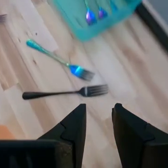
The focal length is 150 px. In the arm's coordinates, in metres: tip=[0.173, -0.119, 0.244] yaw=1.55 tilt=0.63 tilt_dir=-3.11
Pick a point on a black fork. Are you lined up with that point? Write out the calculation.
Black fork: at (64, 92)
Where the gripper would land if lowered straight down: (93, 121)
Error right in the picture ≈ -0.068 m
Error up in the picture ≈ 0.070 m
Picture right, in the arm's axes = (cos(yaw), sin(yaw)) = (cos(1.55), sin(1.55)) = (0.021, 1.000)
Picture up, in the arm's axes = (-sin(yaw), cos(yaw)) = (-1.000, 0.021)
Move = error right · picture right + error up · picture up = -0.068 · (0.021, 1.000) + 0.070 · (-1.000, 0.021) = (-0.071, -0.067) m
Target = tip + move = (0.173, -0.119) + (-0.071, -0.067) = (0.102, -0.186) m
Length of the move = √((-0.071)² + (-0.067)²) = 0.098 m
Lined up (within 0.02 m)? 0.098 ≥ 0.02, so no
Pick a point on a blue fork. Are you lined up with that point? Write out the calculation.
Blue fork: at (57, 58)
Where the gripper would land if lowered straight down: (93, 121)
Error right in the picture ≈ -0.089 m
Error up in the picture ≈ 0.160 m
Picture right, in the arm's axes = (cos(yaw), sin(yaw)) = (cos(1.55), sin(1.55)) = (0.021, 1.000)
Picture up, in the arm's axes = (-sin(yaw), cos(yaw)) = (-1.000, 0.021)
Move = error right · picture right + error up · picture up = -0.089 · (0.021, 1.000) + 0.160 · (-1.000, 0.021) = (-0.162, -0.086) m
Target = tip + move = (0.173, -0.119) + (-0.162, -0.086) = (0.011, -0.205) m
Length of the move = √((-0.162)² + (-0.086)²) = 0.183 m
Lined up (within 0.02 m)? 0.183 ≥ 0.02, so no
